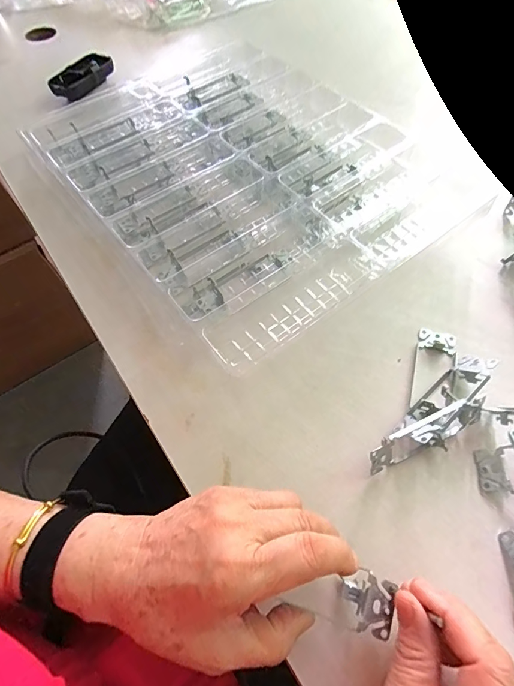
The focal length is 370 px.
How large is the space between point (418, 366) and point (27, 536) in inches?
12.98

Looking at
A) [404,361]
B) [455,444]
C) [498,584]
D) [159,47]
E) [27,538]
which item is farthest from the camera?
[159,47]

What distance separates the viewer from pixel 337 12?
67.1 centimetres

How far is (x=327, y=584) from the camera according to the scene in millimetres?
262

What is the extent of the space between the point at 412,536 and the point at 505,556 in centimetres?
6.6

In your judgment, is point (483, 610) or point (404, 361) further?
point (404, 361)

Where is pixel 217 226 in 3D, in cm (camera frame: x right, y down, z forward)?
(-4.2, -12.3, 39.1)

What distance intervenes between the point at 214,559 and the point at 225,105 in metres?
0.513

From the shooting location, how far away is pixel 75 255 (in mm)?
435

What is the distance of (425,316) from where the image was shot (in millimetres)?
371

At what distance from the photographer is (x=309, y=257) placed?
37.1 cm

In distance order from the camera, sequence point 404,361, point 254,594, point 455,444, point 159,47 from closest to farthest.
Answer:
point 254,594 → point 455,444 → point 404,361 → point 159,47

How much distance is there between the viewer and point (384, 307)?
0.374 metres

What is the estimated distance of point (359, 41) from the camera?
2.068 feet

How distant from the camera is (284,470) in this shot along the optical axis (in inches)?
12.03

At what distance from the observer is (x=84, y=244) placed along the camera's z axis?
0.444m

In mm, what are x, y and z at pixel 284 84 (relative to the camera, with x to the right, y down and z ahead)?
(37, -347, 497)

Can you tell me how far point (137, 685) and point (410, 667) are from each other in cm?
19.2

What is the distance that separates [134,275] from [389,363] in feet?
0.926

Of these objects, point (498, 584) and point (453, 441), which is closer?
point (498, 584)

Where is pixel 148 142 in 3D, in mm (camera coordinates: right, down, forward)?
(-134, -249, 461)

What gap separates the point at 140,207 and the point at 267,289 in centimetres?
15.6

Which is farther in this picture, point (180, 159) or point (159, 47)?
point (159, 47)
